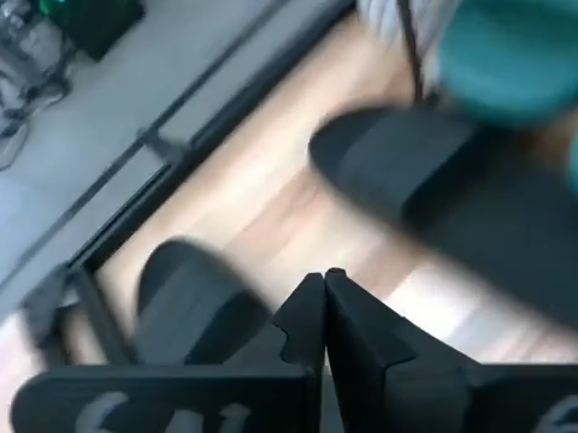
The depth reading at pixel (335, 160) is 29.1 cm.
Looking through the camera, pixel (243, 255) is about 32.5 cm away.
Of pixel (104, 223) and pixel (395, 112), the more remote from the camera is pixel (104, 223).
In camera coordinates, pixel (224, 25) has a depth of 202.7 cm.
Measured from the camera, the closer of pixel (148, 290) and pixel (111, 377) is pixel (111, 377).
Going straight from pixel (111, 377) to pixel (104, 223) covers 40.0 cm.
